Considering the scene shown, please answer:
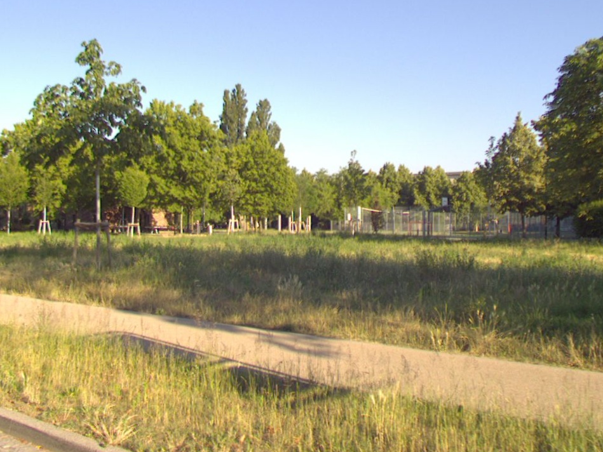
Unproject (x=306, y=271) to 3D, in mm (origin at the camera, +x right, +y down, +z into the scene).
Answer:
(107, 977, 14173)

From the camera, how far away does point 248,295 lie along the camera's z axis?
1081cm

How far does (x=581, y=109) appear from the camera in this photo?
2933 centimetres

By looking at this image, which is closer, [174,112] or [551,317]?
[551,317]

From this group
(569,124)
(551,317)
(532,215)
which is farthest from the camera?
(532,215)

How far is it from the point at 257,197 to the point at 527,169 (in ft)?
76.8

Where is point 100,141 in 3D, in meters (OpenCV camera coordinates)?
(-4.43, -1.81, 13.78)

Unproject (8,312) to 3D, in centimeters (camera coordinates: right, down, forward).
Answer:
(-473, 135, 1015)

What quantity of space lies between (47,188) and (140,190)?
11880 millimetres

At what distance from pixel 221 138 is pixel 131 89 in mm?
38334

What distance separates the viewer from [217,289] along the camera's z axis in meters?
11.1

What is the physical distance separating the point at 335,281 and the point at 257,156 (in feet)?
152

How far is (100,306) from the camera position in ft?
34.6

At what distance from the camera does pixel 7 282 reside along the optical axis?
44.5 feet

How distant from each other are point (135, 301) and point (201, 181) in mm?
38182

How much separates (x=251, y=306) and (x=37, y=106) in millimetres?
7720

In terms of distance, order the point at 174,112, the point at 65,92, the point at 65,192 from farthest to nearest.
the point at 65,192 > the point at 174,112 > the point at 65,92

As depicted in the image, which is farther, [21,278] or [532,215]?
[532,215]

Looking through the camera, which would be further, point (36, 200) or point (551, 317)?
point (36, 200)

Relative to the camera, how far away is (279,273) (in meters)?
14.1

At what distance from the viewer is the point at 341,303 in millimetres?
9911

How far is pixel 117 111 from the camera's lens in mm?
14185

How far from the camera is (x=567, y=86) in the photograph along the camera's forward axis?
1158 inches
